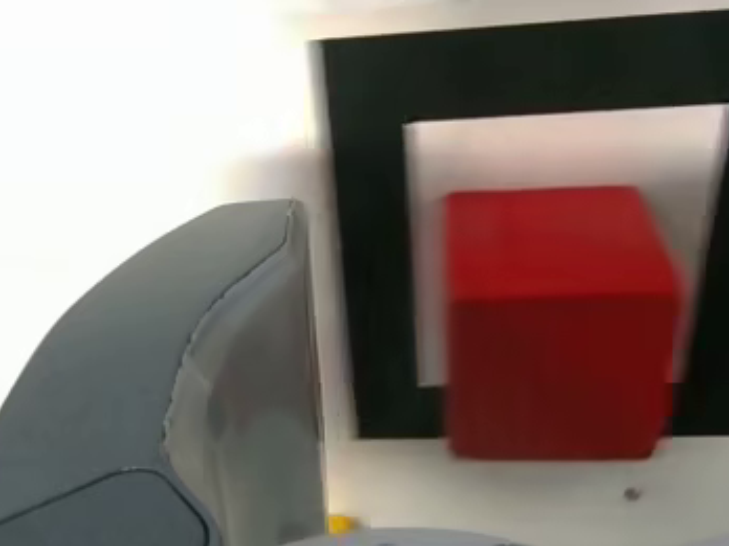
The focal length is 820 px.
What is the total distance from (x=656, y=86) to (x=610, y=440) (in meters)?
0.069

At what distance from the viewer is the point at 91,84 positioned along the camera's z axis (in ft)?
0.545

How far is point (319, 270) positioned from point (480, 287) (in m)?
0.052

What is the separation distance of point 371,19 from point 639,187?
6.6 cm

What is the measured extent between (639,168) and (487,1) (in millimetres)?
48

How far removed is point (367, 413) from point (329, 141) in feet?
0.250

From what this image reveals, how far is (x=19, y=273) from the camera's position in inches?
7.58

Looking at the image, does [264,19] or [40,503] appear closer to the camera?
[40,503]

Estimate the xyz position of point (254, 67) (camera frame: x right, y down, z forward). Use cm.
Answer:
(-2.2, -4.1, 16.3)

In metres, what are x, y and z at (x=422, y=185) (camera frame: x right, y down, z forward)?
(0.012, -0.019, 0.176)

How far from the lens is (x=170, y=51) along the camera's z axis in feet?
0.531

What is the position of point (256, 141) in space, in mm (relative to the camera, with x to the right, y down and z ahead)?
(-23, -28, 172)

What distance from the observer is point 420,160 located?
173 mm

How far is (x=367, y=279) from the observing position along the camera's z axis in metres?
0.190

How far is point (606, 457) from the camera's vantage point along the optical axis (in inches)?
6.48

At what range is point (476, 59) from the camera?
0.161 meters

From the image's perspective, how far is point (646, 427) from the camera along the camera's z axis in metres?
0.160

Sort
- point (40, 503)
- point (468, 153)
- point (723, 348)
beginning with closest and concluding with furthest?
1. point (40, 503)
2. point (468, 153)
3. point (723, 348)

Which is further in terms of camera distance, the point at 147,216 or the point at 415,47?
the point at 147,216

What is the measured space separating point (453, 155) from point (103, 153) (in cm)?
7.5

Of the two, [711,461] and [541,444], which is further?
[711,461]

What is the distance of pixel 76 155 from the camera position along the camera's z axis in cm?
17.5

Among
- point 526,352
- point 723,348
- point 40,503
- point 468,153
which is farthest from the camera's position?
point 723,348
